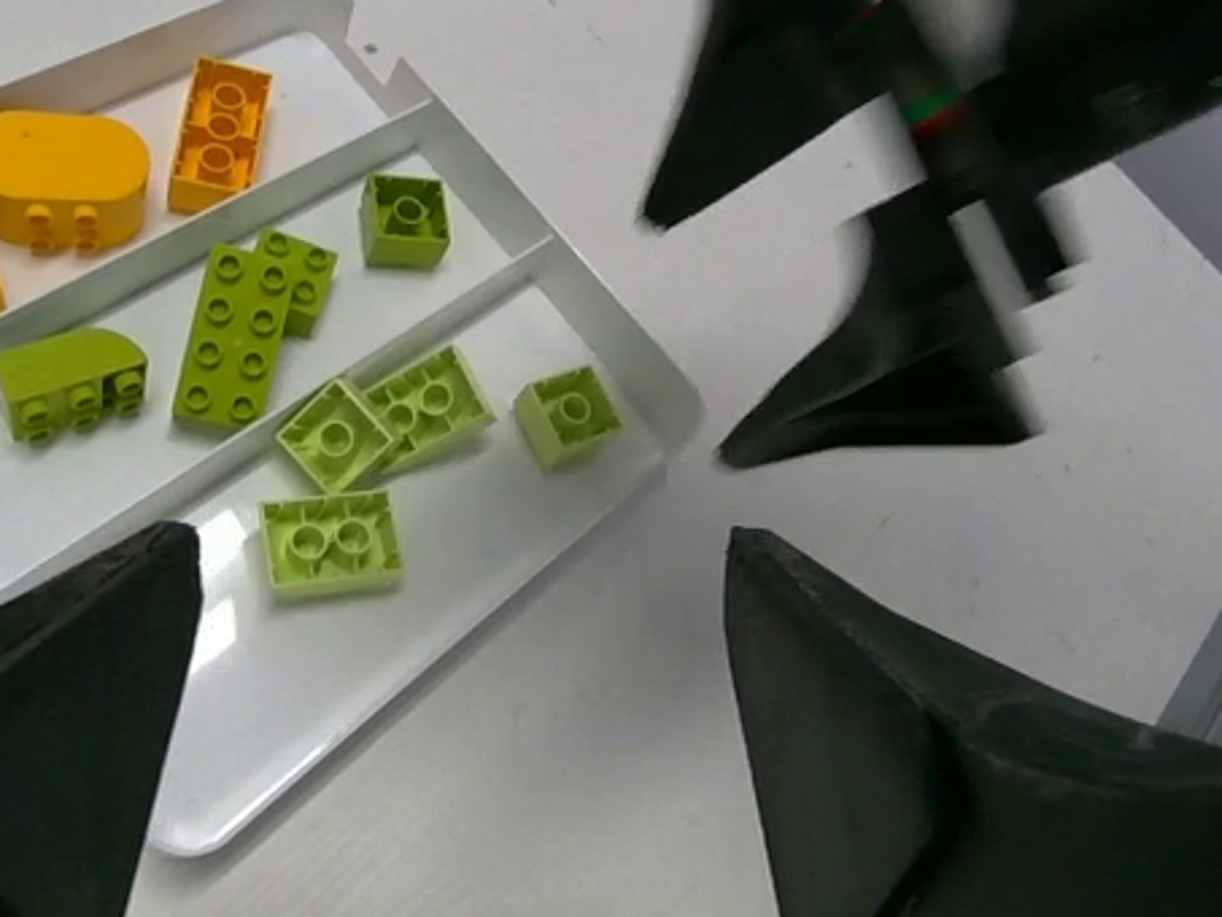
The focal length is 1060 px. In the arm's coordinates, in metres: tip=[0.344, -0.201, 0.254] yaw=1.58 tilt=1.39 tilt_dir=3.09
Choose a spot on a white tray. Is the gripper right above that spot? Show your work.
White tray: pixel (289, 678)
Spot straight below the gripper: (245, 802)
Error right in the picture ≈ 0.010 m
Error up in the picture ≈ 0.041 m
Picture right, in the arm's axes = (cos(yaw), sin(yaw)) = (cos(1.58), sin(1.58)) = (-0.009, 1.000)
Picture up, in the arm's axes = (-sin(yaw), cos(yaw)) = (-1.000, -0.009)
Move = error right × picture right + error up × picture up = 0.010 × (-0.009, 1.000) + 0.041 × (-1.000, -0.009) = (-0.041, 0.010) m
New position = tip + move = (0.344, -0.201) + (-0.041, 0.010) = (0.303, -0.191) m
Length of the move = √((-0.041)² + 0.010²) = 0.042 m
Lined up (within 0.02 m)? 0.042 ≥ 0.02, so no
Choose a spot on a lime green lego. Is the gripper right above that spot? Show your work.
Lime green lego: pixel (63, 381)
Spot straight below the gripper: (245, 802)
Error right in the picture ≈ -0.080 m
Error up in the picture ≈ 0.125 m
Picture right, in the arm's axes = (cos(yaw), sin(yaw)) = (cos(1.58), sin(1.58)) = (-0.009, 1.000)
Picture up, in the arm's axes = (-sin(yaw), cos(yaw)) = (-1.000, -0.009)
Move = error right × picture right + error up × picture up = -0.080 × (-0.009, 1.000) + 0.125 × (-1.000, -0.009) = (-0.124, -0.081) m
New position = tip + move = (0.344, -0.201) + (-0.124, -0.081) = (0.220, -0.282) m
Length of the move = √((-0.124)² + (-0.081)²) = 0.148 m
Lined up (within 0.02 m)? 0.148 ≥ 0.02, so no
